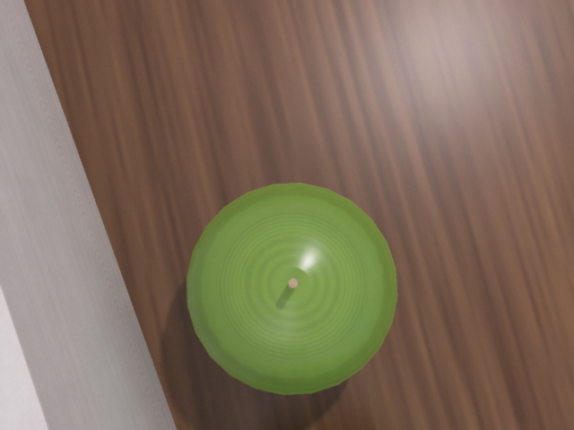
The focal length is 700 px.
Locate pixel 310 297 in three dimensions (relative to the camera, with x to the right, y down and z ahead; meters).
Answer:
(0.007, 0.024, 0.202)

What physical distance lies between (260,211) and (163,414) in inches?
3.41

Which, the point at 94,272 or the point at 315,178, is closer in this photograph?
the point at 94,272

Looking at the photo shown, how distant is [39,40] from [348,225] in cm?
15.2

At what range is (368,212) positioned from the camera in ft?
0.882

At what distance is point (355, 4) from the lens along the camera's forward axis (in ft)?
0.917

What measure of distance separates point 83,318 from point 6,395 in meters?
0.053

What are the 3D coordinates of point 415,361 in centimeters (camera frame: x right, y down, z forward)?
(4.8, 5.5, 26.2)

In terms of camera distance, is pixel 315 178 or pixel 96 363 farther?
pixel 315 178

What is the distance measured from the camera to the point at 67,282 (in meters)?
0.193

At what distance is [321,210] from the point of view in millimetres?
213

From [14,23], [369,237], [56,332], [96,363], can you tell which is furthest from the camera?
[14,23]

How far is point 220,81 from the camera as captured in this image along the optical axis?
0.275 metres

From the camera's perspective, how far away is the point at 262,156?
272 mm

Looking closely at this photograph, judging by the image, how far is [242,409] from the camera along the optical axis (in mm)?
259

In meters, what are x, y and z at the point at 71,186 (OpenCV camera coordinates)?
(-0.074, -0.010, 0.240)

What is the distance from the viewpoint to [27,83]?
23.4 cm

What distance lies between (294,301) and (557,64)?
0.504ft

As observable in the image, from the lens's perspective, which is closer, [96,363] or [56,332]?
[56,332]

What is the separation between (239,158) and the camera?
27.2 centimetres

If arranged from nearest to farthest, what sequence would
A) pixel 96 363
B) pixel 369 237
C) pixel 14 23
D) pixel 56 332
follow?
pixel 56 332, pixel 96 363, pixel 369 237, pixel 14 23

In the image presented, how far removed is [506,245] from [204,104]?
5.05 inches

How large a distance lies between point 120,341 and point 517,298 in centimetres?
14.6
